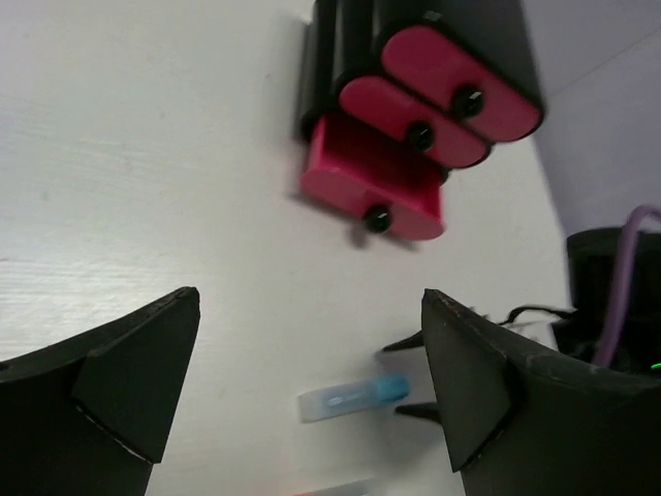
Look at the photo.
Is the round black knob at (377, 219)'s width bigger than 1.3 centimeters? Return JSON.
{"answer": true}
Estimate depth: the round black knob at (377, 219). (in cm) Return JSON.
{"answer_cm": 40.7}
